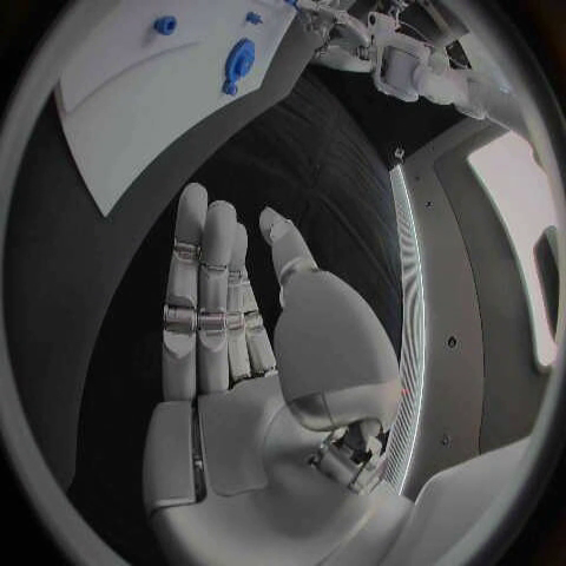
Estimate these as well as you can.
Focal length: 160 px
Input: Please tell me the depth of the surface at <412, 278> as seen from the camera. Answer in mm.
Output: ~1219 mm
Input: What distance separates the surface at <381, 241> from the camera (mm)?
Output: ~1195 mm
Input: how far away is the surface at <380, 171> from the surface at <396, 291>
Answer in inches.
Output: ~56.4 in
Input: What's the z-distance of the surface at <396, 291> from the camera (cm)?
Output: ~115.8 cm
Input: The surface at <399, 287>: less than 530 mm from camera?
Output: no
